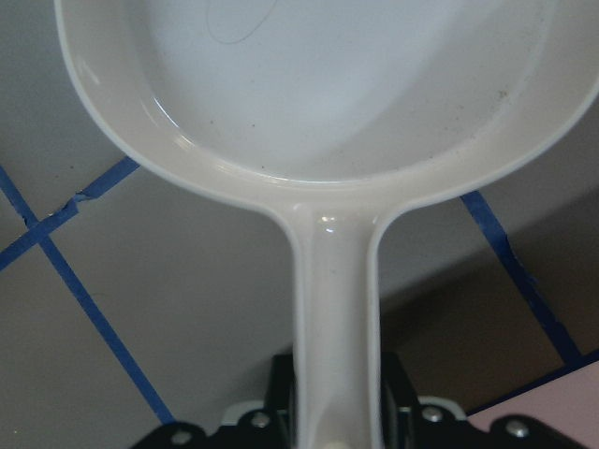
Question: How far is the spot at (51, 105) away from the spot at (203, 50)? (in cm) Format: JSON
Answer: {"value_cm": 13.4}

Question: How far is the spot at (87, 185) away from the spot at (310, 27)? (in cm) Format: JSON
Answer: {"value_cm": 17.2}

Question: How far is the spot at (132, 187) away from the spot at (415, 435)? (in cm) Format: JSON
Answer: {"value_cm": 22.0}

